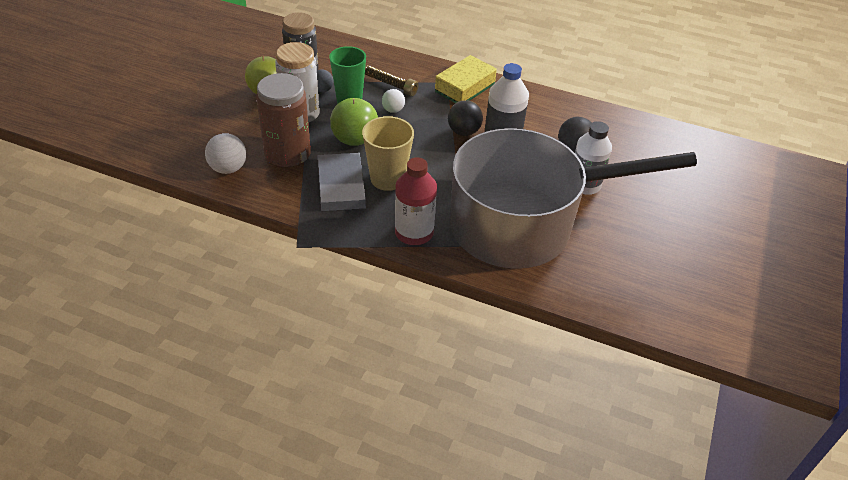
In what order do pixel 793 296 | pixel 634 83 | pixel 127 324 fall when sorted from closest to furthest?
pixel 793 296 < pixel 127 324 < pixel 634 83

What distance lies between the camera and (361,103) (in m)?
1.319

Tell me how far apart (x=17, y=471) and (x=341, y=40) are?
1163mm

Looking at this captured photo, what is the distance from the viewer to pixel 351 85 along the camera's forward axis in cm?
138.3

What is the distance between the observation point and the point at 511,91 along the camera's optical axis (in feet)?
4.158

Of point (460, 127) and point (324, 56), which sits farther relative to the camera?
point (324, 56)

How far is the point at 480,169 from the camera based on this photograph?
1.263m

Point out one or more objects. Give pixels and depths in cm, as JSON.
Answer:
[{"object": "pot", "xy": [527, 188], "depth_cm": 129.3}, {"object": "jar", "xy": [283, 119], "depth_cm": 123.1}]

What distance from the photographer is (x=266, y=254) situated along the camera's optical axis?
213.5cm

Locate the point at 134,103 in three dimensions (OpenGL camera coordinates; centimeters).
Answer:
(-53.5, 25.2, -141.7)

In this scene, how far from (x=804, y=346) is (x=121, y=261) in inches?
66.89

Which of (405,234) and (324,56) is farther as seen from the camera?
(324,56)

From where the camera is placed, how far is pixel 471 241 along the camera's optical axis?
1.167m

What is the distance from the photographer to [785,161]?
137.7cm

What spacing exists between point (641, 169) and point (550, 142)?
14.9cm

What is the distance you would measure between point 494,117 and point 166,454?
1.056m

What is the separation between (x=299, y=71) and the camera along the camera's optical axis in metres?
1.309

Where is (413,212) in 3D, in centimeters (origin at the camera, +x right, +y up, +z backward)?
(-1.6, 4.1, -114.6)
